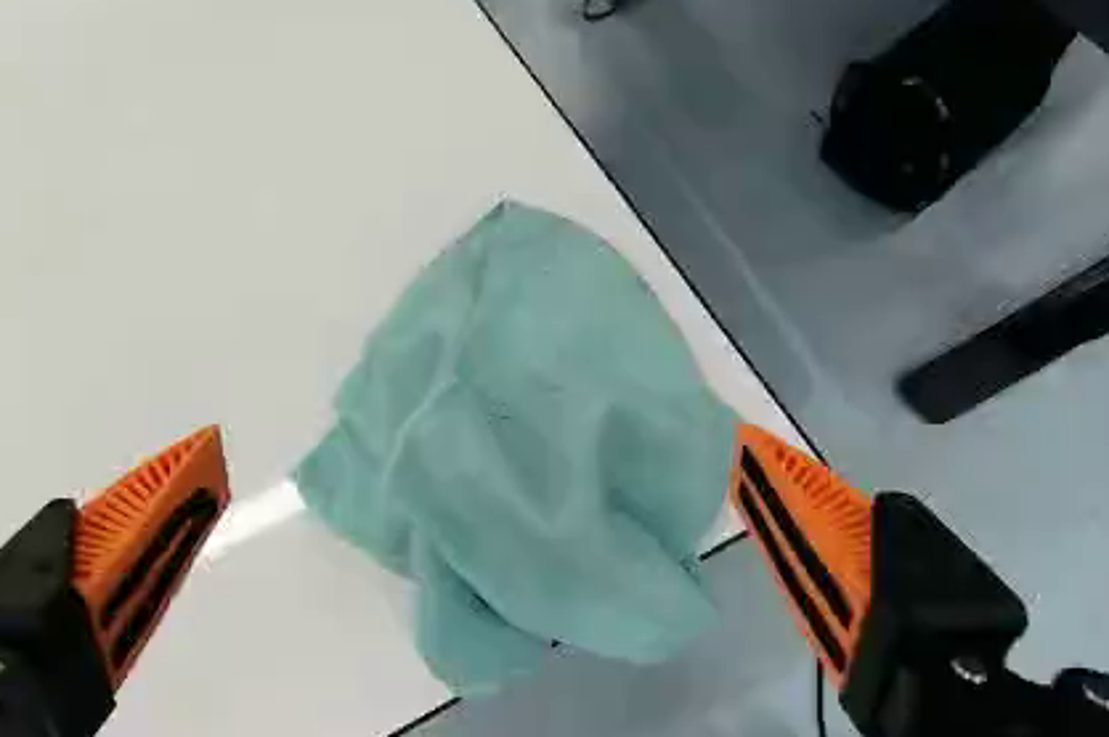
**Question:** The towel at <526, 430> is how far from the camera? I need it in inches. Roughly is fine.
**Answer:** 11 inches.

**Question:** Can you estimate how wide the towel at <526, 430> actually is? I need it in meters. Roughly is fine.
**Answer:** 0.18 meters.

